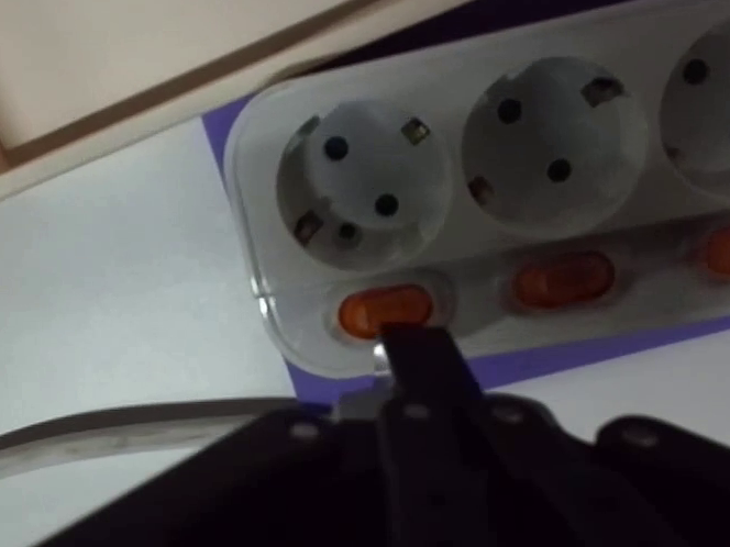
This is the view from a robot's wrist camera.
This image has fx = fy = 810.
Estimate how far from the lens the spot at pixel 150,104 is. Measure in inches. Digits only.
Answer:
8.2
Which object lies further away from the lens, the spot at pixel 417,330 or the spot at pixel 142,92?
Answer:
spot at pixel 142,92
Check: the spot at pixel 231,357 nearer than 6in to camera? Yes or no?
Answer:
No.
